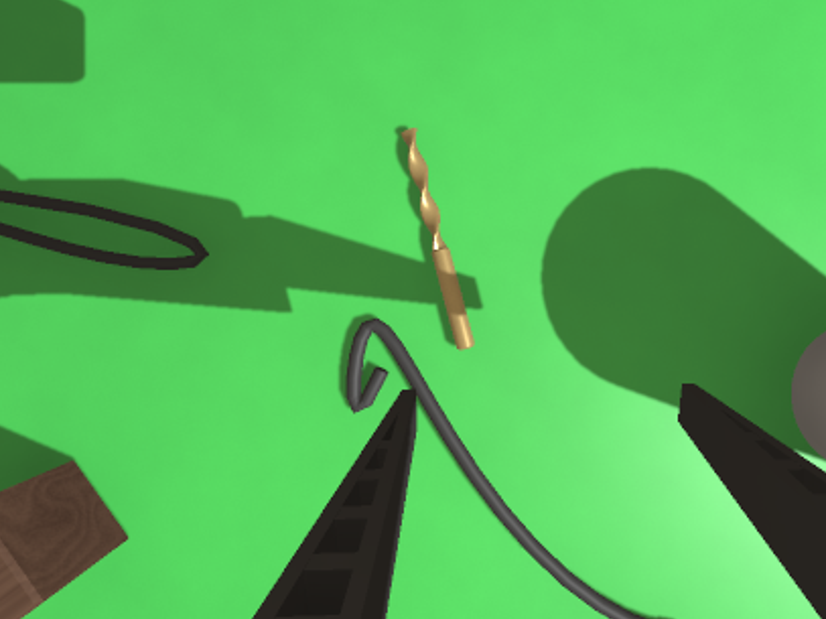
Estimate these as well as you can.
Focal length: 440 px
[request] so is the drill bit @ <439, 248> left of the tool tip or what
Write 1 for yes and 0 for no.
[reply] 1
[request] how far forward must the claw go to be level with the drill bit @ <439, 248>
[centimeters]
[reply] 6
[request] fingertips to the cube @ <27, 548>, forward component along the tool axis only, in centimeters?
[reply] 1
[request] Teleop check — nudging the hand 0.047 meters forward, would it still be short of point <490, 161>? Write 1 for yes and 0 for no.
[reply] 1
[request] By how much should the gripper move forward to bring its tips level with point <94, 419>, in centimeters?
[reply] 5
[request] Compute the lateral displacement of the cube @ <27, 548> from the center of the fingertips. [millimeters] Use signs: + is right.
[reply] -153
